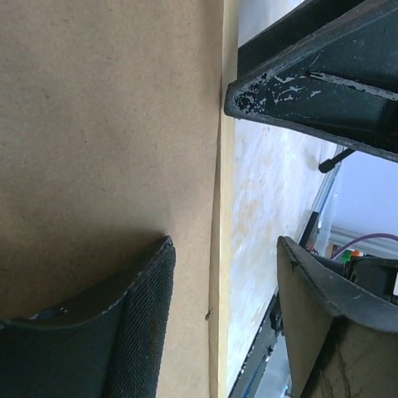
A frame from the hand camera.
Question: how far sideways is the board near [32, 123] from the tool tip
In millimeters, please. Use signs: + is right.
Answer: -44

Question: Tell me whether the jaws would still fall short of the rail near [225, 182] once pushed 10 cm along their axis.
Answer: No

